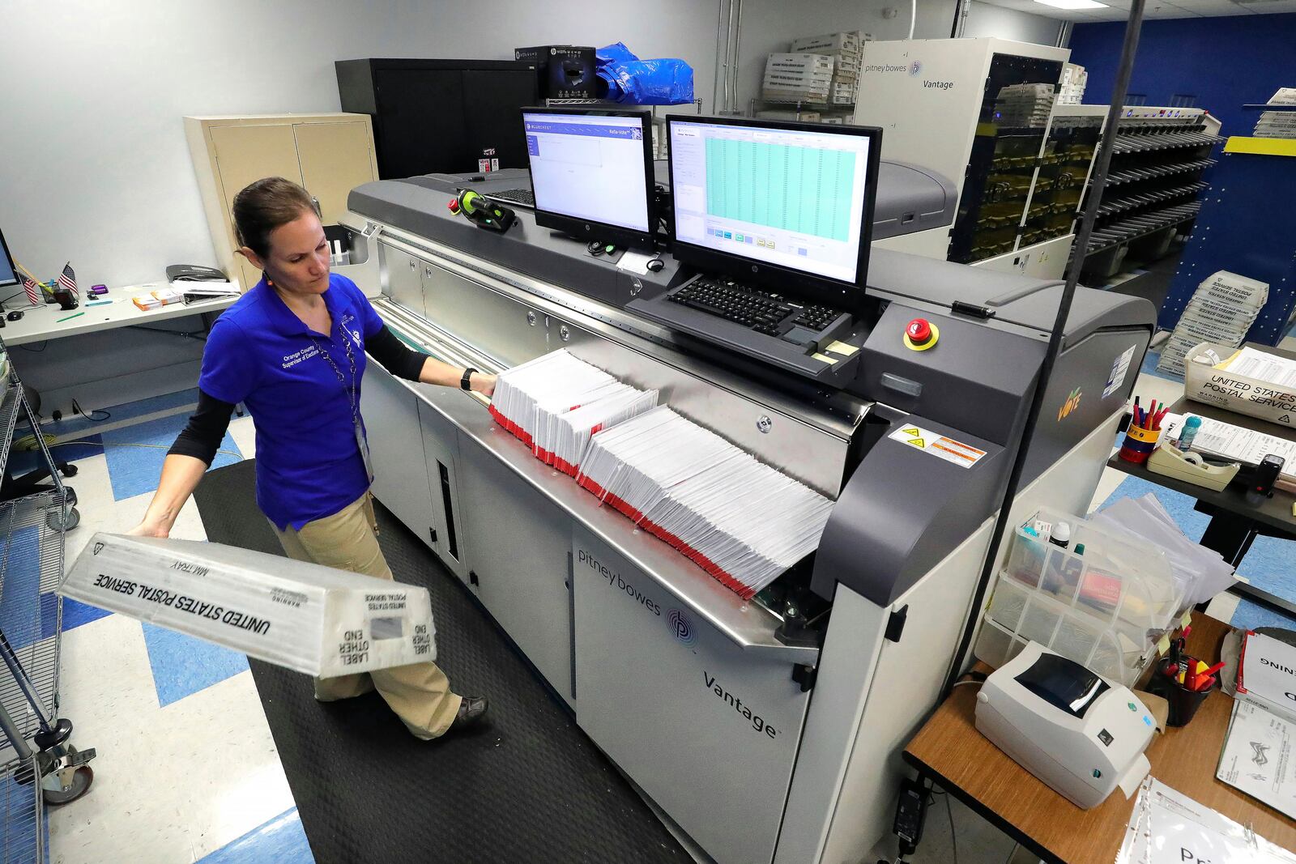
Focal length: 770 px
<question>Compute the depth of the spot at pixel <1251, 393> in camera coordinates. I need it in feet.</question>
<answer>about 8.9 feet</answer>
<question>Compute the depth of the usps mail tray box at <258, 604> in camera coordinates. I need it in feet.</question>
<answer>about 4.0 feet</answer>
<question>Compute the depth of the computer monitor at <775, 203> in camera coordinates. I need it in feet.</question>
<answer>about 5.5 feet</answer>
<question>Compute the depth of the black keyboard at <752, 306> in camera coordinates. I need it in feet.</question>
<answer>about 5.9 feet</answer>
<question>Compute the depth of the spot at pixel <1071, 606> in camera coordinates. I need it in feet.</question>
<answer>about 5.5 feet</answer>
